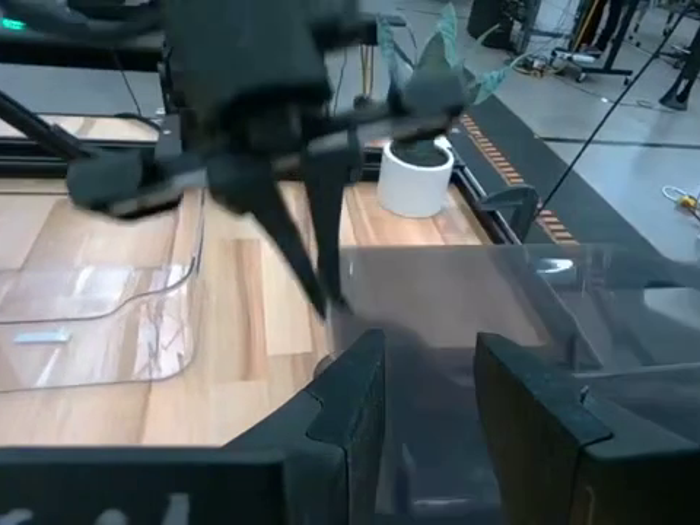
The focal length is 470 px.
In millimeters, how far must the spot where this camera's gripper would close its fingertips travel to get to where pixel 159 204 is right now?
192

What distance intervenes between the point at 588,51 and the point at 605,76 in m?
0.371

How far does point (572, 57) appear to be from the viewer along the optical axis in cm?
388.3

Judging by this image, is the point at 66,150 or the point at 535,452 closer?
the point at 535,452

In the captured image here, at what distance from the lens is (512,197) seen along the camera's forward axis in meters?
0.633

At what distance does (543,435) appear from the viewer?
0.221ft

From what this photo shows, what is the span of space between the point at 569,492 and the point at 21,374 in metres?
0.450

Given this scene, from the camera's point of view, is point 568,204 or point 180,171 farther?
point 568,204

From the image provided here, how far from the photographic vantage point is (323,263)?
0.229 metres

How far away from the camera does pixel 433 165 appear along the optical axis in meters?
0.614

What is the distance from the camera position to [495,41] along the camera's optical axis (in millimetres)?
4251

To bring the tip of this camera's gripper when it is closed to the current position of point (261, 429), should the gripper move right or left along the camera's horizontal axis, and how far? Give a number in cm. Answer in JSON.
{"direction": "left", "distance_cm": 3.2}

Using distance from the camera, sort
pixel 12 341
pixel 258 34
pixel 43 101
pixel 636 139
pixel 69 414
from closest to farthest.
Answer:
pixel 258 34
pixel 69 414
pixel 12 341
pixel 43 101
pixel 636 139

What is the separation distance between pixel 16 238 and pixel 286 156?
444 millimetres

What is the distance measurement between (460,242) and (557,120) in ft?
10.061

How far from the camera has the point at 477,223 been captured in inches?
25.12

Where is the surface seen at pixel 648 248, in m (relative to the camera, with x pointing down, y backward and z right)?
(-0.065, -2.082, 1.393)

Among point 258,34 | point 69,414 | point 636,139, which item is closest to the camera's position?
point 258,34

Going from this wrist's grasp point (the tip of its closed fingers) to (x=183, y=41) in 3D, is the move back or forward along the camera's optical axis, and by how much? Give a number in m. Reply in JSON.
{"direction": "forward", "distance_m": 0.070}

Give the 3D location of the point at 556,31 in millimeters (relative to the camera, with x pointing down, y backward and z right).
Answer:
(-2069, -4069, 1849)

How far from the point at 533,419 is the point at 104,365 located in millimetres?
418

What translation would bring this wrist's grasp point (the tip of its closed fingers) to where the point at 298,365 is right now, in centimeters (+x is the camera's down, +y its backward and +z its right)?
(7.3, -32.2, -6.5)

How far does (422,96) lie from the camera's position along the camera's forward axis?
213mm

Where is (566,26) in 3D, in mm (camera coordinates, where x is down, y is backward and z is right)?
(-2098, -4040, 1931)

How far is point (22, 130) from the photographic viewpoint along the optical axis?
0.578 meters

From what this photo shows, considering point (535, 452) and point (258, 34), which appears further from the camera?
point (258, 34)

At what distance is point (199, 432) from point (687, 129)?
413.9cm
